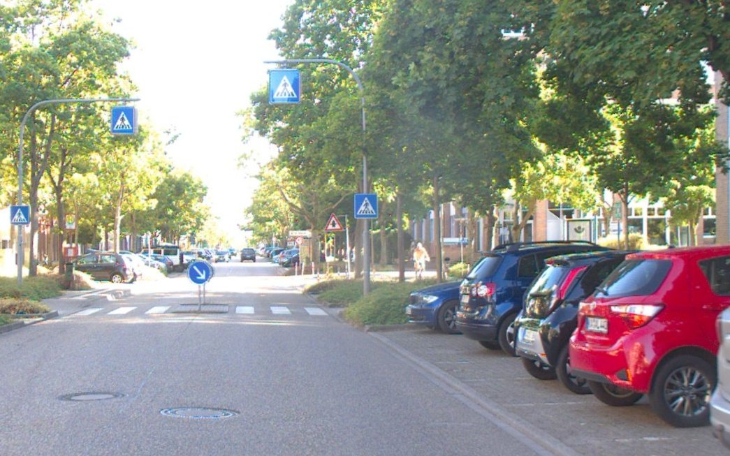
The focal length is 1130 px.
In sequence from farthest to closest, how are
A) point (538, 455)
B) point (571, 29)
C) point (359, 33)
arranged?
point (359, 33)
point (571, 29)
point (538, 455)

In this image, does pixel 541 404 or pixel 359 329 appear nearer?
pixel 541 404

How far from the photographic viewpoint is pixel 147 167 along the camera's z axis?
205 ft

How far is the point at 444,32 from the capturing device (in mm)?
18212

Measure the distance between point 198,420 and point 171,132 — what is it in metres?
67.5

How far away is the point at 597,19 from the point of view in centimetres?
1729

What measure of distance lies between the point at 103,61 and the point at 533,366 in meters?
29.7

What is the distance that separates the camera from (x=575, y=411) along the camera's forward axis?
11047mm

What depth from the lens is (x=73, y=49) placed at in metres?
37.6

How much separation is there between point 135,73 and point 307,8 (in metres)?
7.50

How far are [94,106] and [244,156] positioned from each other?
108 ft

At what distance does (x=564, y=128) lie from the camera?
25.0 meters

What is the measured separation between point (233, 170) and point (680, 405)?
64159mm

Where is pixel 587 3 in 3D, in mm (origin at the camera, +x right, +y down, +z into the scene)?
(2967, -2876, 15588)

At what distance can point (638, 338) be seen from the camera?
33.0ft

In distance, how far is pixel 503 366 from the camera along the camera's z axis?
15091 mm

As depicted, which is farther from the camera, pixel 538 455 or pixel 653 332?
pixel 653 332

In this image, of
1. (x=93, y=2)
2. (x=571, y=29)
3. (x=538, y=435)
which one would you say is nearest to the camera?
(x=538, y=435)

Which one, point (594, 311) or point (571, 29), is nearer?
point (594, 311)

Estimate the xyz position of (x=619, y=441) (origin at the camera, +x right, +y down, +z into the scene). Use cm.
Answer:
(205, 165, 935)

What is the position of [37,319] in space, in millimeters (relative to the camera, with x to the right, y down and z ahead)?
(-7876, 2098, 26528)

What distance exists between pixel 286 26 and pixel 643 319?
36326 mm

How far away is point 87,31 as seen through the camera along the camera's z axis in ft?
126
